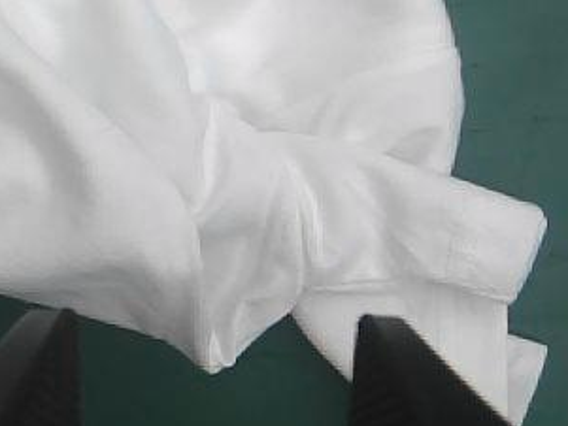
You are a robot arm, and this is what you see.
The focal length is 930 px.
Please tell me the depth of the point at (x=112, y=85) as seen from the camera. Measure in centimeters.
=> About 25.7 cm.
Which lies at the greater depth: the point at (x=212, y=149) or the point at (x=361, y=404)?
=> The point at (x=212, y=149).
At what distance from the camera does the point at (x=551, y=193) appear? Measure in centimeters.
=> About 29.8 cm.
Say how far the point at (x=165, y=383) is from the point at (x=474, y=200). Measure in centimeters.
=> About 11.6 cm.
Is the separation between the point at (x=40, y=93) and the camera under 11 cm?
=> Nope.
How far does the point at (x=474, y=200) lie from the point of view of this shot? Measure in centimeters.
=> About 27.5 cm.
